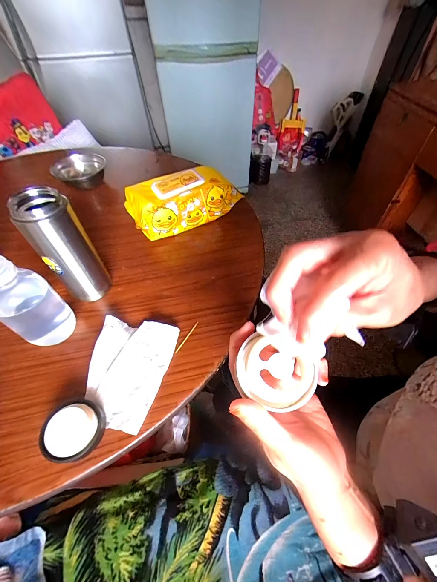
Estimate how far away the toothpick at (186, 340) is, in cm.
36.3
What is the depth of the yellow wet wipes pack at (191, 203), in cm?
50.9
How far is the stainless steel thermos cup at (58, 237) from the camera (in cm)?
36.1
